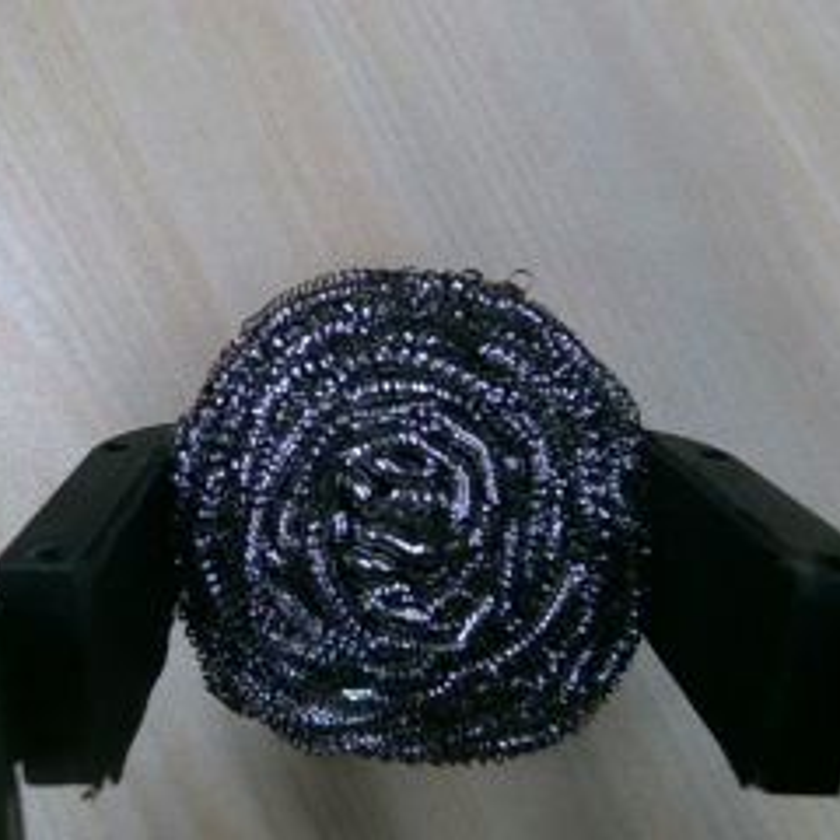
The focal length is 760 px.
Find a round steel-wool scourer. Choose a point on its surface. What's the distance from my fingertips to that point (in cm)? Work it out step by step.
Where the fingertips would meet: pixel (388, 464), depth ≈ 11.2 cm
Round steel-wool scourer: pixel (414, 540), depth ≈ 7.1 cm
Forward = object depth − fingertip depth = 7.1 − 11.2 = -4.1 cm
Right of the fingertips ≈ -0.1 cm
Down from the fingertips ≈ 0.5 cm
Straight-line distance = √(forward² + right² + down²) = √((-4.1)² + (-0.1)² + 0.5²) = 4.1 cm
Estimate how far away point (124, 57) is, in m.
0.12
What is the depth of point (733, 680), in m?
0.07
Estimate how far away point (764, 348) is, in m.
0.12
